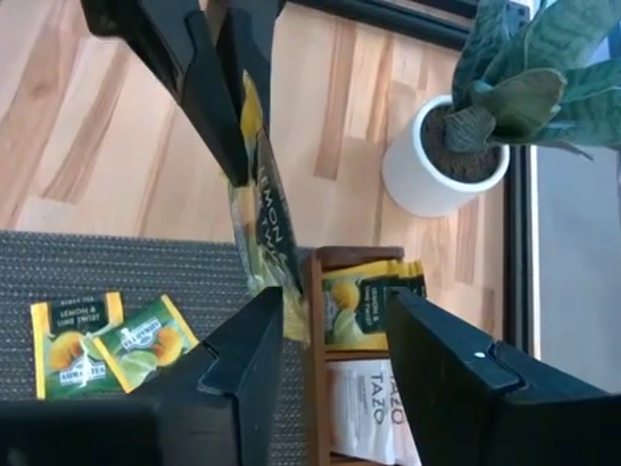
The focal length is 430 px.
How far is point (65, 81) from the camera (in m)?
0.397
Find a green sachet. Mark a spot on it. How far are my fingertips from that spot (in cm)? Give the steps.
Where the fingertips would meet: pixel (342, 310), depth ~ 10.9 cm
Green sachet: pixel (142, 345), depth ~ 34.2 cm
Forward = object depth - fingertip depth = 34.2 - 10.9 = 23.3 cm
Right of the fingertips ~ -13.6 cm
Down from the fingertips ~ 6.8 cm
Straight-line distance = sqrt(forward**2 + right**2 + down**2) = sqrt(23.3**2 + (-13.6)**2 + 6.8**2) = 27.8 cm
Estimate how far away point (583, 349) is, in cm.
141.4
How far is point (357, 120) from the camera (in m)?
0.451
